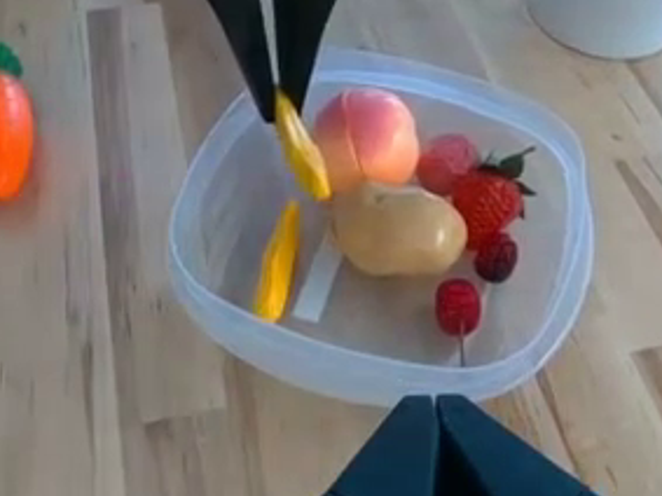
Prompt: The spot at (x=340, y=216) is how far from the camera, in centimetres? Format: JSON
Response: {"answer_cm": 35.3}

Prompt: Which is further off, the spot at (x=29, y=183) or the spot at (x=576, y=24)? Format: JSON
Response: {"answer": "spot at (x=576, y=24)"}

Prompt: Give the depth of the spot at (x=338, y=441) relative to the camera. (in centimetres) Format: JSON
Response: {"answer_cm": 31.1}

Prompt: How far is the spot at (x=174, y=146) away from the spot at (x=345, y=389), in centimetres? Format: JSON
Response: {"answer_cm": 17.2}

Prompt: the camera and the spot at (x=361, y=258) less than 80 cm apart? Format: JSON
Response: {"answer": true}

Prompt: Which has the lower depth value, the spot at (x=174, y=146) or the spot at (x=345, y=389)? Format: JSON
Response: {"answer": "spot at (x=345, y=389)"}

